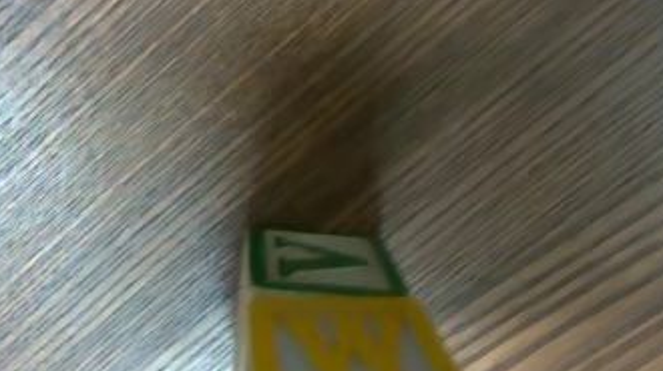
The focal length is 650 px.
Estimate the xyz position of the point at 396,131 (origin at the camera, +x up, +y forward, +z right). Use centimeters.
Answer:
(1.1, 13.6, 1.4)

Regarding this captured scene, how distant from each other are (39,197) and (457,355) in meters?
0.100

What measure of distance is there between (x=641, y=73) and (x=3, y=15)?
0.415 feet

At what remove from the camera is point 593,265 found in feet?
0.500

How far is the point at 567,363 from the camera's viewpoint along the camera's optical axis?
161 mm

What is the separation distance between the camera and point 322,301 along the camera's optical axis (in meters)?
0.110

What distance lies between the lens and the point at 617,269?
154 mm

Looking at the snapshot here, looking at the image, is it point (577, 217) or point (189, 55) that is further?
point (577, 217)

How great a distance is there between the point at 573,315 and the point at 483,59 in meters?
0.068

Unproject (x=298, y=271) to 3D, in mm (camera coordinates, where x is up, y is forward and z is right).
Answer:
(-16, 119, -6)

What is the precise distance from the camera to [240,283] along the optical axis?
142 mm

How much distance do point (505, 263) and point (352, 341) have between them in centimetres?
6.3

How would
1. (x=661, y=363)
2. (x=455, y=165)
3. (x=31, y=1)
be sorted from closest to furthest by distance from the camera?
(x=31, y=1)
(x=455, y=165)
(x=661, y=363)

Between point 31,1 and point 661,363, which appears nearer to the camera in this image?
point 31,1

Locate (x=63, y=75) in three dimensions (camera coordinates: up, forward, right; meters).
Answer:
(0.021, 0.124, -0.050)

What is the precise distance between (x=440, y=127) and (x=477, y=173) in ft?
0.045

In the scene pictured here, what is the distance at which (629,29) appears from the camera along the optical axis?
0.135m

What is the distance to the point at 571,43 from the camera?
0.134 meters

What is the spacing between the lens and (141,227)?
0.446ft

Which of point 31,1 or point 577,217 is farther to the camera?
point 577,217

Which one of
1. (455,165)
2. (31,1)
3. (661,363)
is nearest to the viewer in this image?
(31,1)

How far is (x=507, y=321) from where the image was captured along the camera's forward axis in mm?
155
